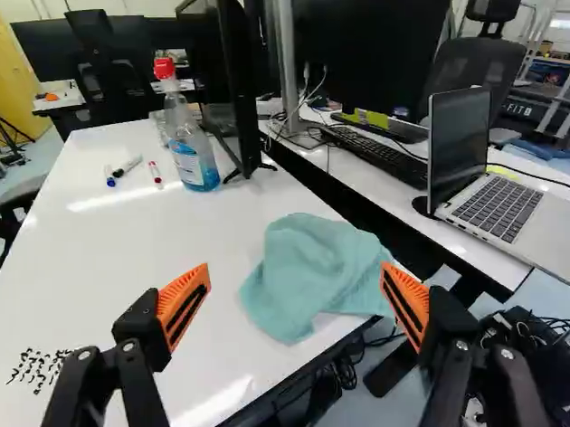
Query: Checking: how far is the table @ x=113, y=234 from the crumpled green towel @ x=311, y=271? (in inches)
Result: My estimate is 15.3 in.
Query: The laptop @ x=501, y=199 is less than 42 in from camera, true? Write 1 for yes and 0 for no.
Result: 1
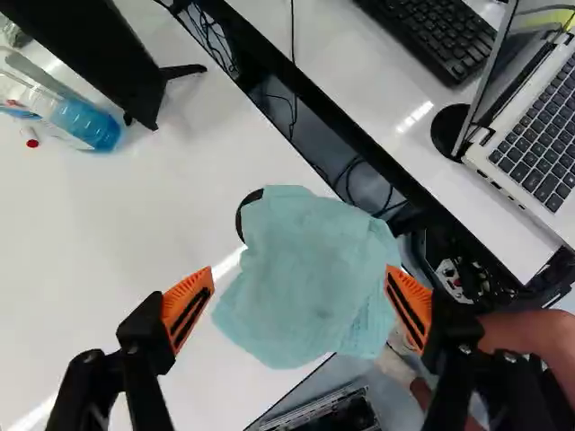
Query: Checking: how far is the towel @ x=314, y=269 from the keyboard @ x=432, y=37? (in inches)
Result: My estimate is 14.1 in.
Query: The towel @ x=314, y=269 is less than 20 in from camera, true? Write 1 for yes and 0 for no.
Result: 1
